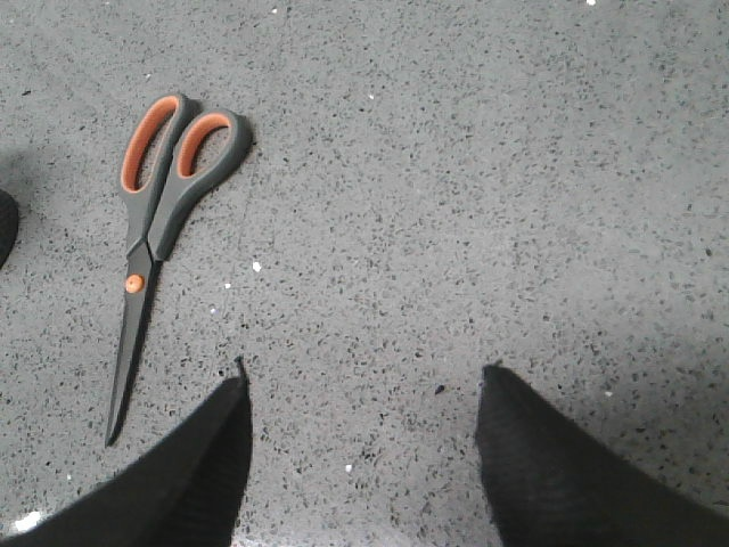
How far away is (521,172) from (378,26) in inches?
5.25

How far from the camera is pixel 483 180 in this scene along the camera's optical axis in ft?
0.876

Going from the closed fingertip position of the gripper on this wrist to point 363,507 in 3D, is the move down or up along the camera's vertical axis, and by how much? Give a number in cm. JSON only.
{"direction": "down", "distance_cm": 6.7}

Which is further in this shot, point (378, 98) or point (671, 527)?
point (378, 98)

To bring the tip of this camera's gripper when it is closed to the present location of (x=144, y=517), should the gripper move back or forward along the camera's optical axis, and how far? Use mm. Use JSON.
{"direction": "back", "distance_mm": 50}

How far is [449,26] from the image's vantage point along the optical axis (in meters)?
0.312

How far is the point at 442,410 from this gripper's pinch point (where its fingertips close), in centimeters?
12.1

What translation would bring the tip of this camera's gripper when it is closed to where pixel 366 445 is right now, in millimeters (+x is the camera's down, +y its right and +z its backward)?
(45, -2, -118)

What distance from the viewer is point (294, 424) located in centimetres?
24.8

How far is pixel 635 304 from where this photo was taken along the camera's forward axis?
0.737 feet

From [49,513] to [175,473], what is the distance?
246 millimetres

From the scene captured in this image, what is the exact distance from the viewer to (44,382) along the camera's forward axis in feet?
0.983

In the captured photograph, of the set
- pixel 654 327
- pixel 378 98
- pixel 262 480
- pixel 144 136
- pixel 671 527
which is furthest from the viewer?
pixel 144 136

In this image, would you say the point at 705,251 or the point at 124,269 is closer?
the point at 705,251

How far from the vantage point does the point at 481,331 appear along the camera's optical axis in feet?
0.784

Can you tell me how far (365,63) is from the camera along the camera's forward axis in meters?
0.320

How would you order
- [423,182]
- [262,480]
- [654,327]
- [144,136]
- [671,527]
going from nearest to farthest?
[671,527] → [654,327] → [262,480] → [423,182] → [144,136]

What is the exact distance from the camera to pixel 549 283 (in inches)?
9.37

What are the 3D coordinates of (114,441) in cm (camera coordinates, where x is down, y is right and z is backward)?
(8.7, -12.3, -27.3)

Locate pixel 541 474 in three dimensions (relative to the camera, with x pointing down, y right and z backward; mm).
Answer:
(31, 25, -83)

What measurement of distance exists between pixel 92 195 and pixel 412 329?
0.734 feet

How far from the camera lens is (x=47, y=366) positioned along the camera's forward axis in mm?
304

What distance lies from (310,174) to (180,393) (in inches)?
5.08

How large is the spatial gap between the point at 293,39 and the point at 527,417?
311mm

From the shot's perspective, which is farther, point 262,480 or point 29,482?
point 29,482

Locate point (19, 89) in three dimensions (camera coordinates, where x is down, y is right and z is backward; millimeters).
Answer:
(-126, -255, -412)

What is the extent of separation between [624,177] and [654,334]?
0.234 feet
